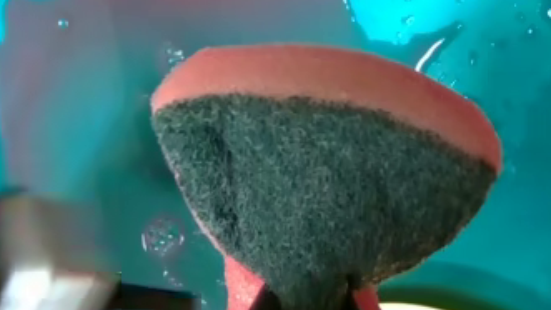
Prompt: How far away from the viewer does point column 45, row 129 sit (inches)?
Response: 14.8 inches

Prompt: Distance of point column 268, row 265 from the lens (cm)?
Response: 8.5 centimetres

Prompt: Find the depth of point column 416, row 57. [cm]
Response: 25.1 centimetres

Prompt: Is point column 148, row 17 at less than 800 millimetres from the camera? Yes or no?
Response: yes

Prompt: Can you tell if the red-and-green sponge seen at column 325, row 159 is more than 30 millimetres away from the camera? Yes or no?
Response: yes

